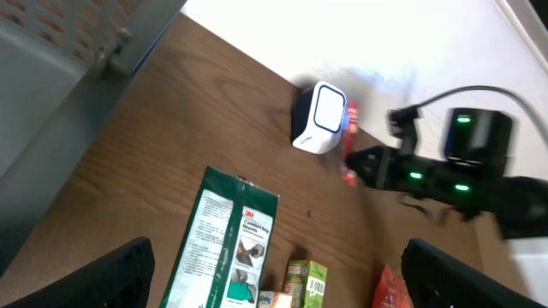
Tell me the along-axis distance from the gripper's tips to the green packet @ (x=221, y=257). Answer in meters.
Still 0.219 metres.
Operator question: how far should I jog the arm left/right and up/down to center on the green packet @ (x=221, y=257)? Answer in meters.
Shift it 0.078 metres left and 0.232 metres down.
